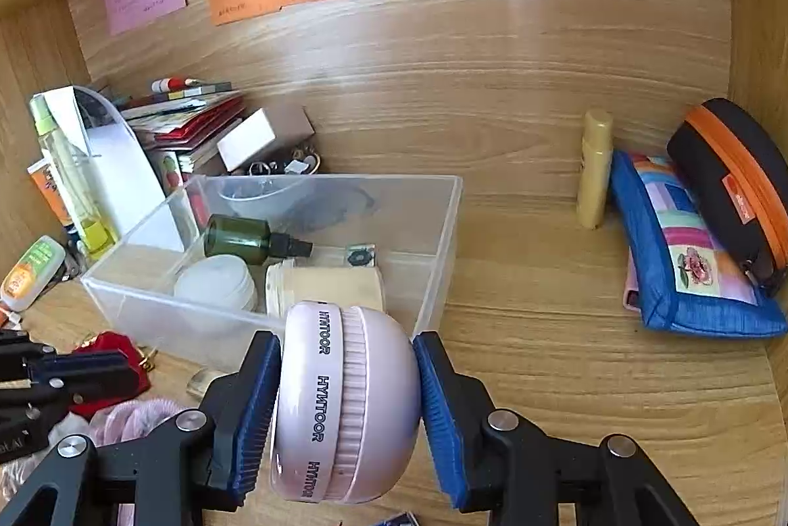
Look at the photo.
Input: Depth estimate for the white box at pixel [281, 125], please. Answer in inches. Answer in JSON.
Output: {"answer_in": 14.8}
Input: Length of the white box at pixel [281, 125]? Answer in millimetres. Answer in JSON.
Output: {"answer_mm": 97}
